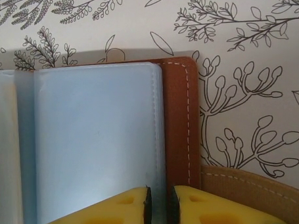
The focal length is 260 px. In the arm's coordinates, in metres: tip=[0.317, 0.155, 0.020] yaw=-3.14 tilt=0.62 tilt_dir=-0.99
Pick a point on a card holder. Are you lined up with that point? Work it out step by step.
Card holder: pixel (97, 140)
Going straight down, the gripper lands at: (162, 198)
Offset right in the picture ≈ -0.025 m
Offset up in the picture ≈ 0.021 m
Picture right, in the arm's axes = (cos(yaw), sin(yaw)) = (cos(-3.14), sin(-3.14)) = (-1.000, -0.002)
Picture up, in the arm's axes = (-sin(yaw), cos(yaw)) = (0.002, -1.000)
Move = offset right × picture right + offset up × picture up = -0.025 × (-1.000, -0.002) + 0.021 × (0.002, -1.000) = (0.025, -0.021) m
New position = tip + move = (0.317, 0.155) + (0.025, -0.021) = (0.342, 0.134) m
Distance to move = √(0.025² + (-0.021)²) = 0.033 m
Lined up (within 0.02 m)? 0.033 ≥ 0.02, so no
